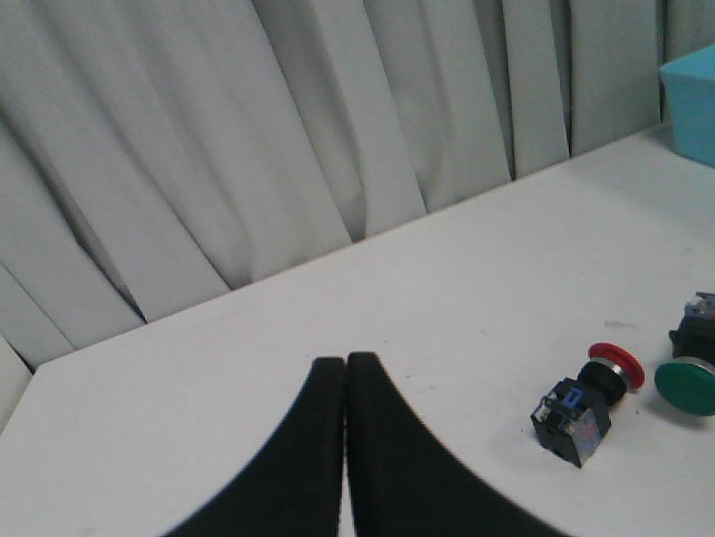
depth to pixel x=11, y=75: 500 mm
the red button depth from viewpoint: 352 mm
